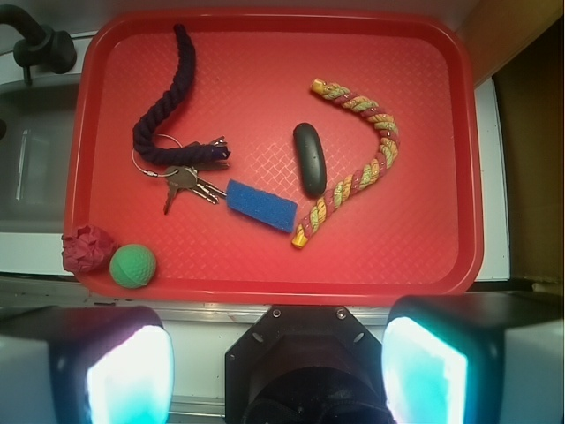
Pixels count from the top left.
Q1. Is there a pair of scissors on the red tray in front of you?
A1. No, there isn't.

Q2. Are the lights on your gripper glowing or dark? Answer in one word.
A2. Glowing

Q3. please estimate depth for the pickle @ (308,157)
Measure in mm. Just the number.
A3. 278

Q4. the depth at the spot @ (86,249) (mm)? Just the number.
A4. 264

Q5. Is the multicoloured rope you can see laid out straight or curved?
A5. The multicoloured rope is lying in a curve.

